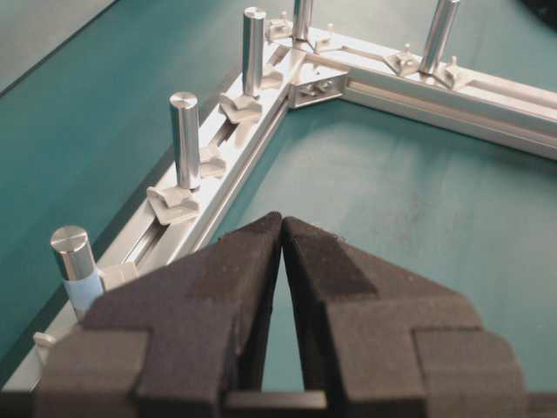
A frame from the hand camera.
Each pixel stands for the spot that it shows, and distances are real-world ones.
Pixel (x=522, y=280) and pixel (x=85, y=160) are 25 cm apart.
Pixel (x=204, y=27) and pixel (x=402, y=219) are 23 cm apart.
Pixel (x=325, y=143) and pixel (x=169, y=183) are 12 cm apart.
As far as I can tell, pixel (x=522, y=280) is 29 cm from the camera.
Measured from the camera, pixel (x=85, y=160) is 33 cm away.
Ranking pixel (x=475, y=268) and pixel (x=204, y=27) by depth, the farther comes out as pixel (x=204, y=27).
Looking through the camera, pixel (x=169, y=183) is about 27 cm away.
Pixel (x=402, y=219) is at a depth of 31 cm.
